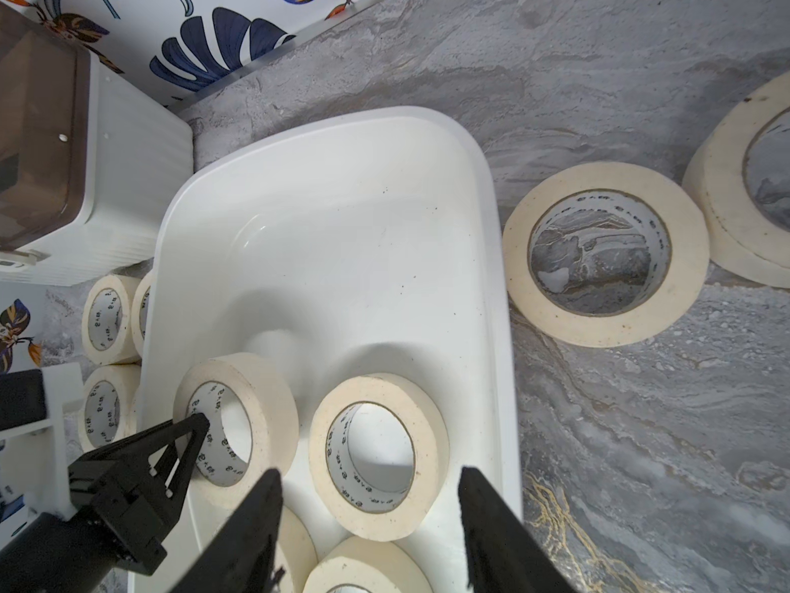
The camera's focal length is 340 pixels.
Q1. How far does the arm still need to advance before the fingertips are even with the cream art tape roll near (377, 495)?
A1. ~13.0 cm

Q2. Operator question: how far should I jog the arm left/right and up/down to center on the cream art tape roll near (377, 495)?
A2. Right by 0.2 cm, down by 18.9 cm

